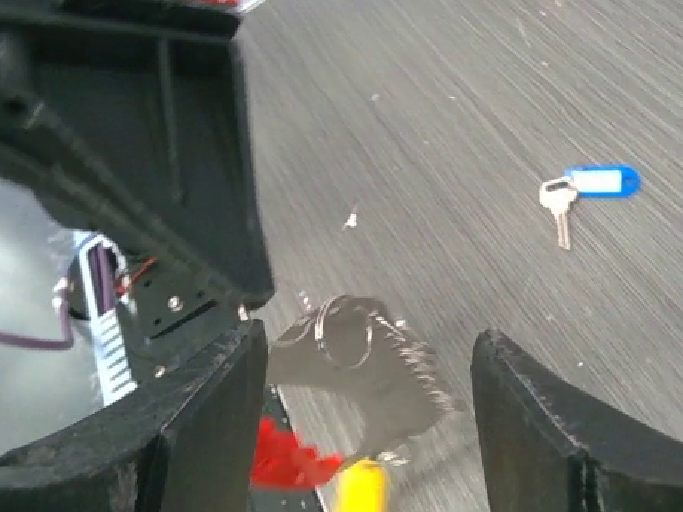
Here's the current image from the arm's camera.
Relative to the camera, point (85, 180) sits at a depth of 0.180 m.
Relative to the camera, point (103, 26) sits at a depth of 0.176 m.
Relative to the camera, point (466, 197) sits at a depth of 0.448 m.
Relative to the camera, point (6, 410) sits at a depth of 0.527 m.
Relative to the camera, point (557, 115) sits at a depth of 0.451 m.
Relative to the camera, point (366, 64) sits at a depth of 0.561 m.
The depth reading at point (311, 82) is 0.579 m.
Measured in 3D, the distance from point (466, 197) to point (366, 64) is 0.181 m.
